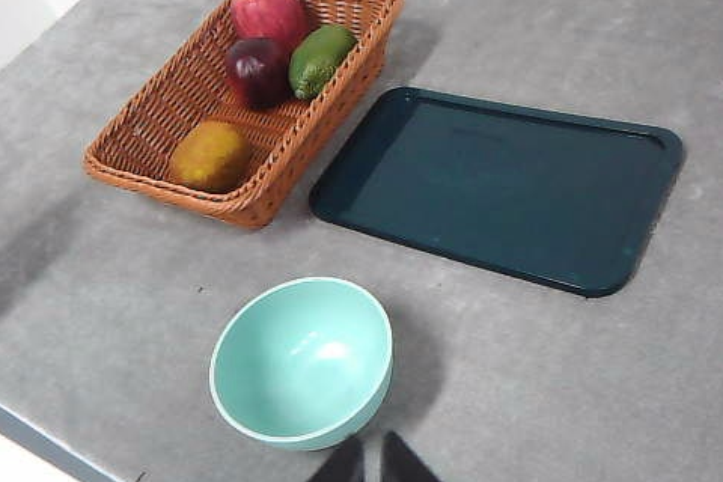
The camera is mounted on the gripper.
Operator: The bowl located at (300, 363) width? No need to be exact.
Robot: 0.12 metres
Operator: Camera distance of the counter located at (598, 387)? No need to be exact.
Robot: 0.43 metres
